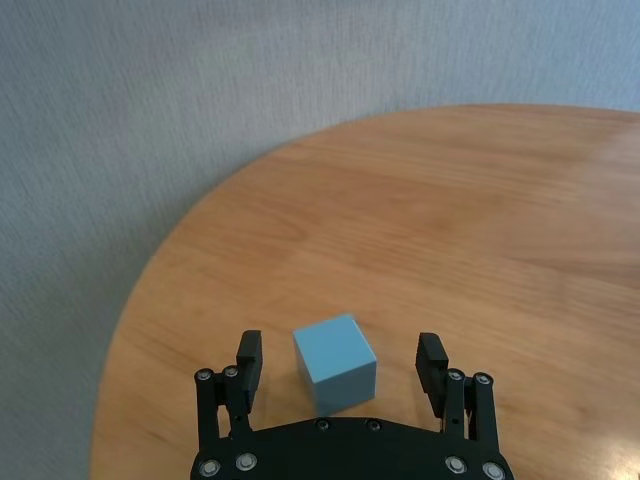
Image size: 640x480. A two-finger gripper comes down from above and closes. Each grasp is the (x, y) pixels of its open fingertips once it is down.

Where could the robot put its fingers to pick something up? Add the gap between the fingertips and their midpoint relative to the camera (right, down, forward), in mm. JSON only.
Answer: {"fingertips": [[283, 394], [383, 356]], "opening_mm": 53, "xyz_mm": [9, 64, 191]}

